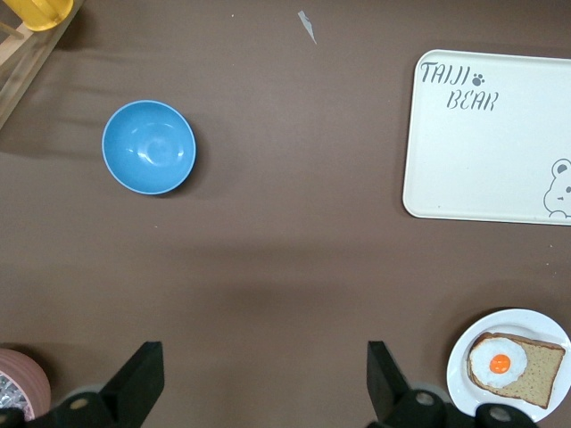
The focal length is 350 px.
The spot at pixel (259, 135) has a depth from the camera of 22 inches.
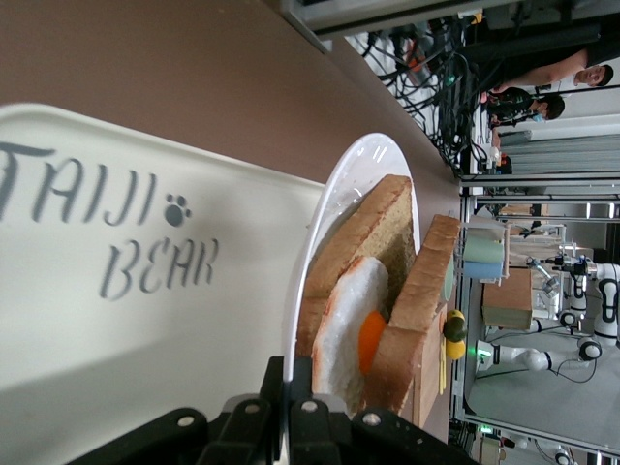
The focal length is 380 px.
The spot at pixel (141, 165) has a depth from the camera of 8 inches.
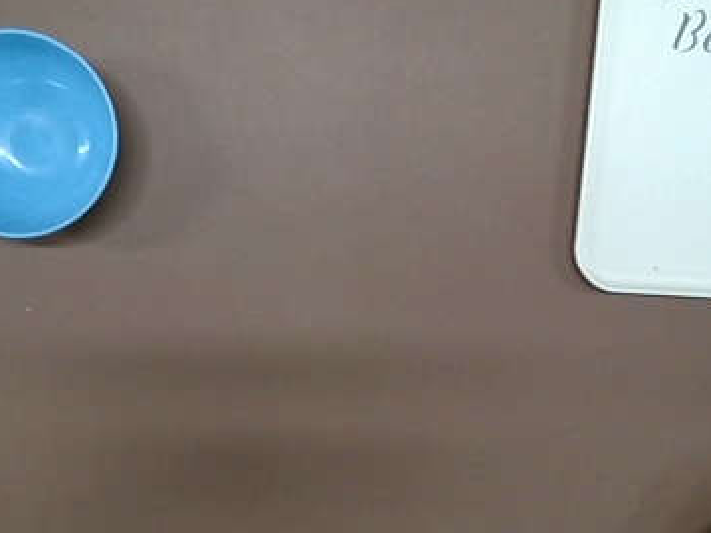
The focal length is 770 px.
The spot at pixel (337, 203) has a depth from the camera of 22 inches.
